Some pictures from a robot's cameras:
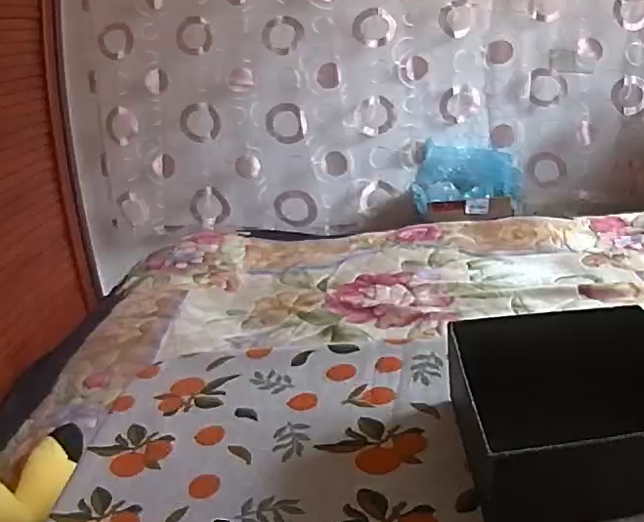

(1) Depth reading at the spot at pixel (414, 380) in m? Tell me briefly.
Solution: About 0.40 m from the camera.
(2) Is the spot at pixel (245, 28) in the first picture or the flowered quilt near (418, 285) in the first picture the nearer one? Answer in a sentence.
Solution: The flowered quilt near (418, 285) in the first picture is the nearer one.
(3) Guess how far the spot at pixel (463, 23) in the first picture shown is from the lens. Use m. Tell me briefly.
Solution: Roughly 2.00 m.
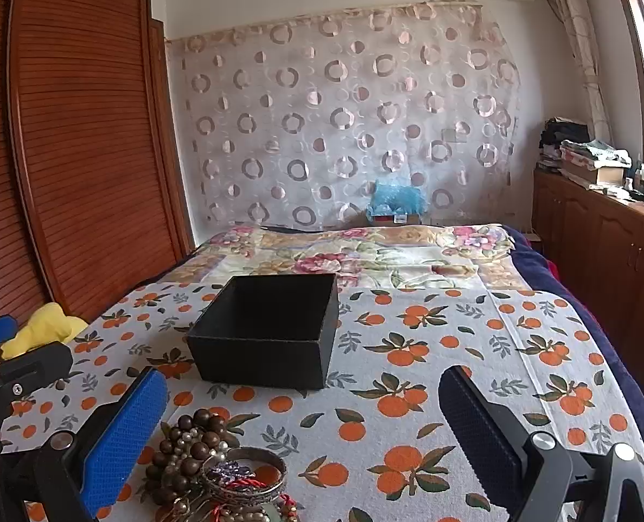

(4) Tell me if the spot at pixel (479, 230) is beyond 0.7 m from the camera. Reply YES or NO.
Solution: YES.
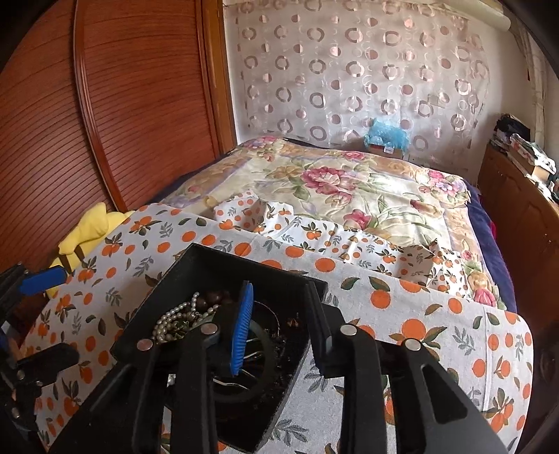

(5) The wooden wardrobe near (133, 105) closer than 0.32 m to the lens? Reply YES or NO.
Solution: NO.
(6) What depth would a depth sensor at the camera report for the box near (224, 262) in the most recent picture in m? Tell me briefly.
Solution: The depth is 0.18 m.
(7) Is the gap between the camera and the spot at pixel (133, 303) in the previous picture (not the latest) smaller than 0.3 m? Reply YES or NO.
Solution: NO.
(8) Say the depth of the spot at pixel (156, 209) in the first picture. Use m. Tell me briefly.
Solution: About 2.29 m from the camera.
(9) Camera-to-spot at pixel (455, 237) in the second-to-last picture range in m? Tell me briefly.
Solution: It's roughly 1.38 m from the lens.
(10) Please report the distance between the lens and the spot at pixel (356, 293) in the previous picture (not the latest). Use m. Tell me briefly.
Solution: Approximately 0.44 m.
